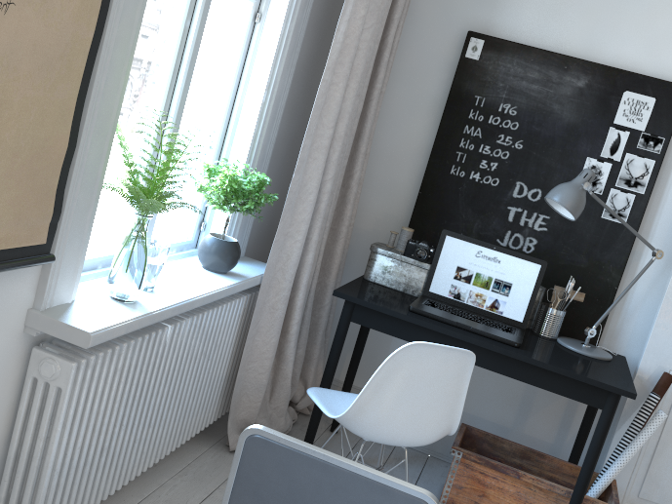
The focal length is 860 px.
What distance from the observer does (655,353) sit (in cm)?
364

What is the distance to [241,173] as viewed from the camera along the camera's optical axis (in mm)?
3065

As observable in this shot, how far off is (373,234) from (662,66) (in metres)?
1.45

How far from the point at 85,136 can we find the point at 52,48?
12.1 inches

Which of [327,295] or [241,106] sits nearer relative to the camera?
[241,106]

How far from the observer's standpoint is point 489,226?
3.88 m

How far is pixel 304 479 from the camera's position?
5.61ft

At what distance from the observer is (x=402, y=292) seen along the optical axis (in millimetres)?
3680

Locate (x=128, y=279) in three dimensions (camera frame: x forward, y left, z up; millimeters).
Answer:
(2391, 578, -76)

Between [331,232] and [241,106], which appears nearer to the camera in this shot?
[241,106]

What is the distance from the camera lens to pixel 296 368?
12.3 feet

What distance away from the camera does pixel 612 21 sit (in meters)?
3.73

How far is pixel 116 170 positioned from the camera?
102 inches

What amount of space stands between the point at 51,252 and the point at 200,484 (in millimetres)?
1330

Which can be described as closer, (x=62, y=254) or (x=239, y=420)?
(x=62, y=254)

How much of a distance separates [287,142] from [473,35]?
3.16 ft

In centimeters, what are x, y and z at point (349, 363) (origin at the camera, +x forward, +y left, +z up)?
(396, -6, -51)

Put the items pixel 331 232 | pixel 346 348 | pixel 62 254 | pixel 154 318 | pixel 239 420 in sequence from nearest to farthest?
1. pixel 62 254
2. pixel 154 318
3. pixel 239 420
4. pixel 331 232
5. pixel 346 348

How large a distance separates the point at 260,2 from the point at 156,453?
1.66 m

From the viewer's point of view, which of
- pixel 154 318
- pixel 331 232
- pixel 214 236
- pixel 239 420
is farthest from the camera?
pixel 331 232

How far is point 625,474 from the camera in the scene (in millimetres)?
3727

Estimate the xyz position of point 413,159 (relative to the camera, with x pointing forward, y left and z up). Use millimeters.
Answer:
(4001, -354, 427)

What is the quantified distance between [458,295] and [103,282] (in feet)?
5.26
